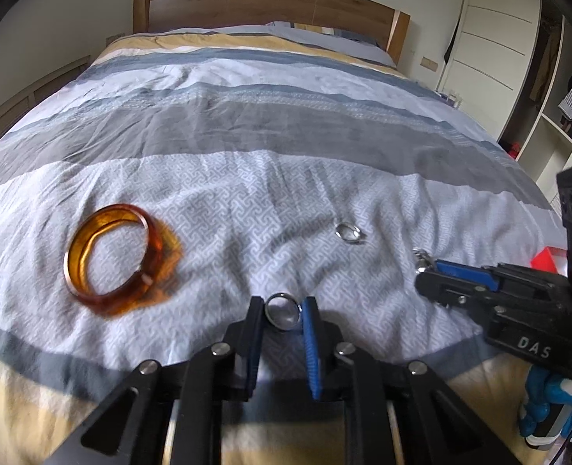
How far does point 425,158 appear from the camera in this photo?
0.900 feet

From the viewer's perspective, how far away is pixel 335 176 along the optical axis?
20.6 cm

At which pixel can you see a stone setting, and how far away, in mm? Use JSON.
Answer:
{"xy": [350, 232], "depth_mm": 169}

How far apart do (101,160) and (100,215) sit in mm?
96

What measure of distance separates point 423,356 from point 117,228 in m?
0.214

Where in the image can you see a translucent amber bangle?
(121, 259)

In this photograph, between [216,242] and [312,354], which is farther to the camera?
[216,242]

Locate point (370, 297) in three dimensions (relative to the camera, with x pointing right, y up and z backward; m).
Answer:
(0.052, -0.039, -0.137)

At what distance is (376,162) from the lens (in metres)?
0.240

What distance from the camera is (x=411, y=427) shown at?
42mm

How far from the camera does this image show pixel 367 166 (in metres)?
0.231

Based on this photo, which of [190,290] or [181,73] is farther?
[181,73]

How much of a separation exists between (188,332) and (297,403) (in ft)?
0.205

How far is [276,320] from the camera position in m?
0.114

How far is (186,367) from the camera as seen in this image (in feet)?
0.218

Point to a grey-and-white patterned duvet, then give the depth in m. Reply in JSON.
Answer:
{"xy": [248, 196], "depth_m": 0.169}

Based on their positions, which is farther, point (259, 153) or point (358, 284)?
point (259, 153)

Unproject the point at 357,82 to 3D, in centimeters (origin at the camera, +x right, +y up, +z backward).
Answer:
(19.5, 41.0, -53.9)

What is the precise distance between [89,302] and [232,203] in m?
0.115

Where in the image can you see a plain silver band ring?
(283, 316)

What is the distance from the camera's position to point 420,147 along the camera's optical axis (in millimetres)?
296
